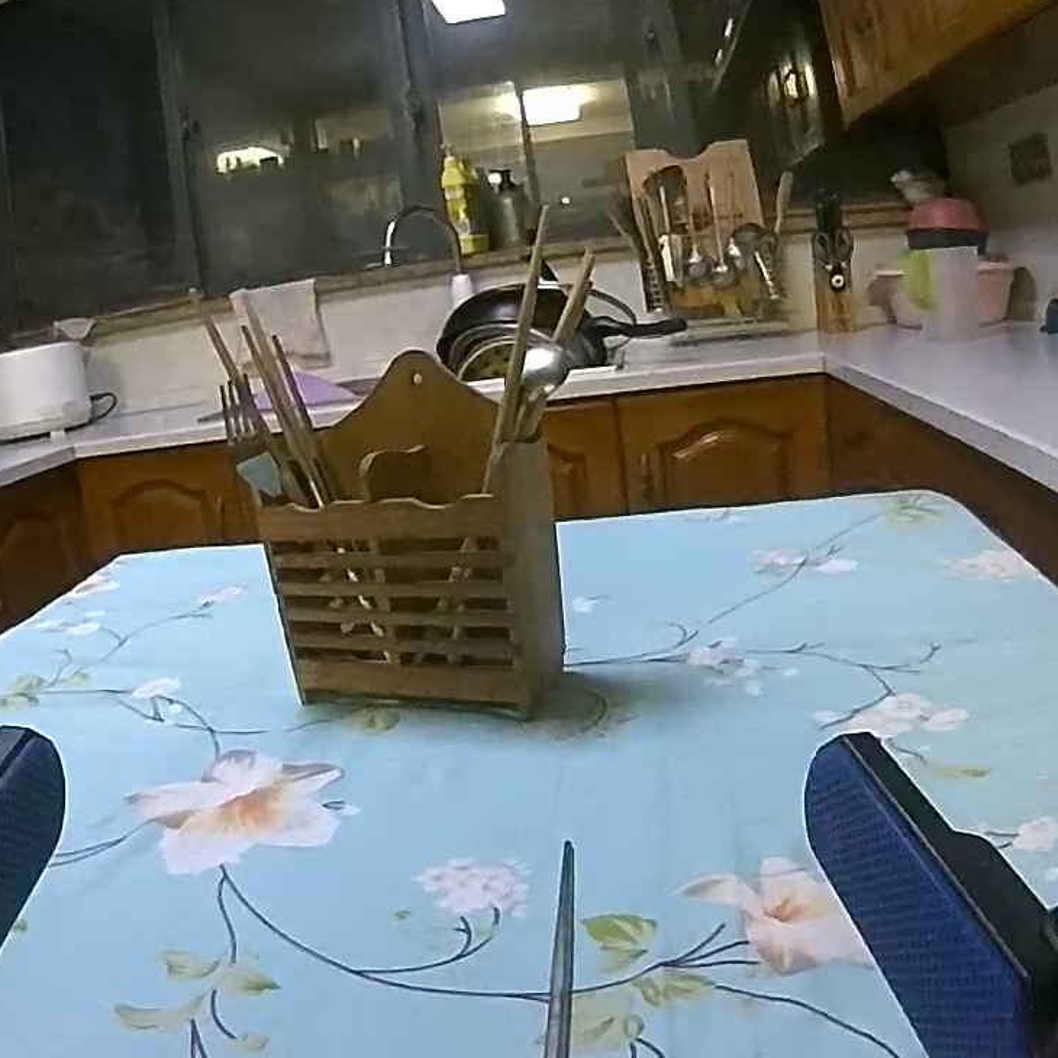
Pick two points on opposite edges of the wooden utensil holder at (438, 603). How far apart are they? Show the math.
Real size ≈ 15.3 cm
Edge pixels: (286, 636), (558, 571)
Size in pixels = sqrt((558 - 286)^2 + (636 - 571)^2) = 280 px
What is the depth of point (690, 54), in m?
1.94
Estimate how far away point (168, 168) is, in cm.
227.5
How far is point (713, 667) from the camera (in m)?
0.45
